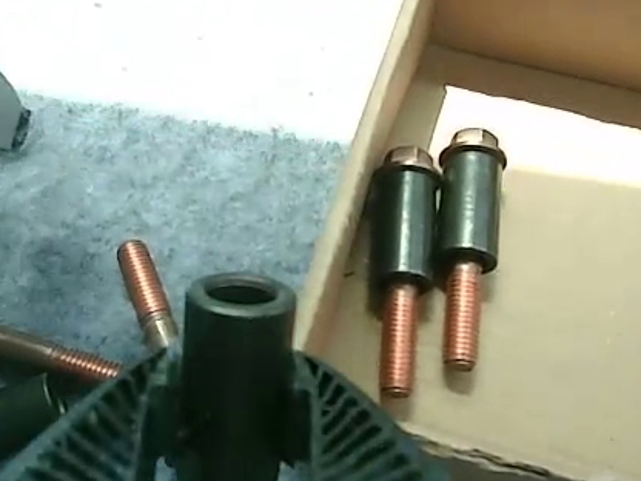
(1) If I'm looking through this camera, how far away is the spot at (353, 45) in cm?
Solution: The range from the camera to the spot at (353, 45) is 26.1 centimetres.
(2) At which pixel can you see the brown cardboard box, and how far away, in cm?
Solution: (359, 164), 17.1 centimetres
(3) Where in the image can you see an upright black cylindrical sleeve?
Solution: (239, 321)
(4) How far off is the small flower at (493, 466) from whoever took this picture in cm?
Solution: I can't find the small flower in this picture.
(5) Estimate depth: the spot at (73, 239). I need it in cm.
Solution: As far as I can tell, the spot at (73, 239) is 21.5 centimetres from the camera.
